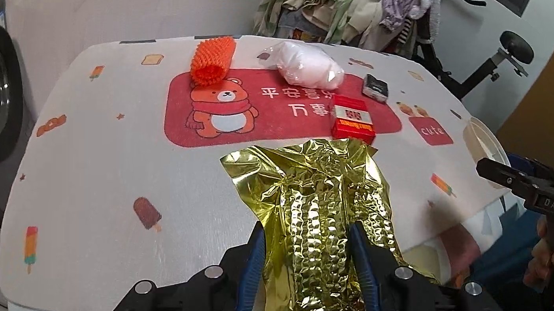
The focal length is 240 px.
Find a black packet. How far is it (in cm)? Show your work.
Position in the image: (375, 87)
Opposite edges: (363, 82), (388, 95)
Size in pixels = √((388 - 363)² + (95 - 82)²) = 28 px
Real size ≈ 5.3 cm
Depth = focal length × real size / size in pixels = 240 × 5.3 / 28 = 45.4 cm
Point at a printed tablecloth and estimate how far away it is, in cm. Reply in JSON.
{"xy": [112, 158], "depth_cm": 21.2}
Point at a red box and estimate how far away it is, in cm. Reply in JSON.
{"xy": [351, 121], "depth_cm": 32.7}
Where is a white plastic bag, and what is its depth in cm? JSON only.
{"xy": [309, 68], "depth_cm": 34.7}
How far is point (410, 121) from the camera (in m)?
0.425
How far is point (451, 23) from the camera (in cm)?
114.0
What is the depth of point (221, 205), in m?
0.224
